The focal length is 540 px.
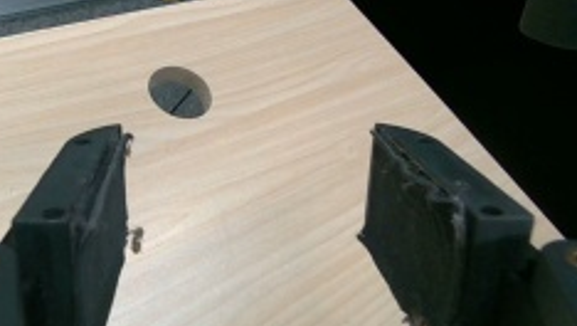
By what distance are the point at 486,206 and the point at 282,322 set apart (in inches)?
10.63

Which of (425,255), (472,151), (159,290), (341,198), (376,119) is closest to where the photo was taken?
(425,255)

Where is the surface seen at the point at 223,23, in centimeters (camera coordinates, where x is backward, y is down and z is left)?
(-45.1, -12.0, 5.6)

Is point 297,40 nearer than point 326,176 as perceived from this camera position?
No

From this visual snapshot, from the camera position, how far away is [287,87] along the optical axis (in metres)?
0.44

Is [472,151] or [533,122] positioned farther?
[533,122]

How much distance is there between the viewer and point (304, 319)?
340 millimetres

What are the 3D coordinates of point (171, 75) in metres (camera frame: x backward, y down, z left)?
(-0.402, -0.068, 0.090)

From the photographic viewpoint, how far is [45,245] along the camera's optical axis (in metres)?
0.07

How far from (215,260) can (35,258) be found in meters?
0.27

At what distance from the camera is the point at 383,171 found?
0.331ft

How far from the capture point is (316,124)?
0.43 meters

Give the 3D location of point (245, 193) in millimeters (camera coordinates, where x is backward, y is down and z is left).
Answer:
(-368, 21, 30)

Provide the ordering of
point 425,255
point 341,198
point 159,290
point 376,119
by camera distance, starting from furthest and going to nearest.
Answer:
point 376,119
point 341,198
point 159,290
point 425,255

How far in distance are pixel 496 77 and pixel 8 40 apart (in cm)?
90.7

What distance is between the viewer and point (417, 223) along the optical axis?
0.09 meters

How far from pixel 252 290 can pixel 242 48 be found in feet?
0.68

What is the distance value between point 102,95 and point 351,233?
0.656 feet

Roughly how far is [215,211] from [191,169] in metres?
0.03

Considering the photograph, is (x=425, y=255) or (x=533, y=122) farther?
(x=533, y=122)

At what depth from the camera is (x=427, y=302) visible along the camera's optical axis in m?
0.09

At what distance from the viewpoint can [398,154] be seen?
0.10 m

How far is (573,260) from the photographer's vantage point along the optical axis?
0.234 feet
